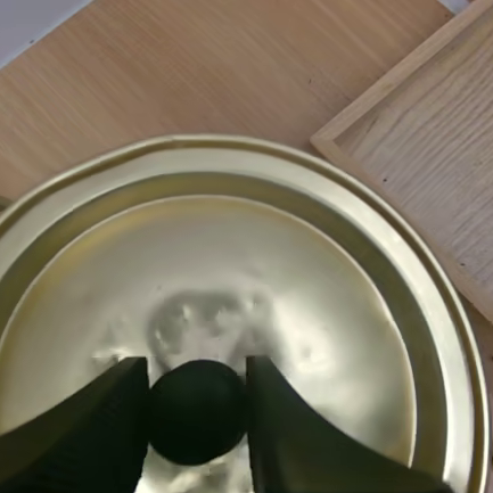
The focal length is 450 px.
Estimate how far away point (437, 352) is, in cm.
13.7
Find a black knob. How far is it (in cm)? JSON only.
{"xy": [196, 412], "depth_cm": 10.8}
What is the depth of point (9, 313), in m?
0.140
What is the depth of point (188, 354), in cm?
13.3
